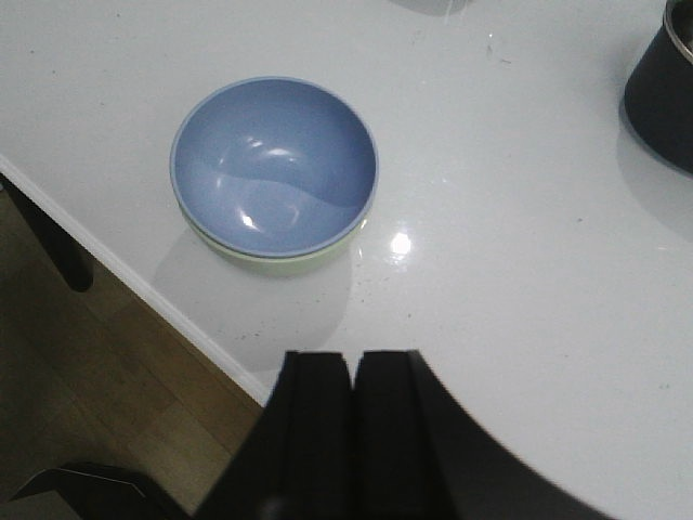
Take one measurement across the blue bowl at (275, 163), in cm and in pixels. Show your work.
Real size ≈ 13.3 cm
Edges: (171, 168), (376, 168)
Size in pixels = 376 - 171 = 205 px
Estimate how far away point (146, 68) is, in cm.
48.9
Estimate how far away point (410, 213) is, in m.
0.425
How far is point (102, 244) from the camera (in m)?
0.391
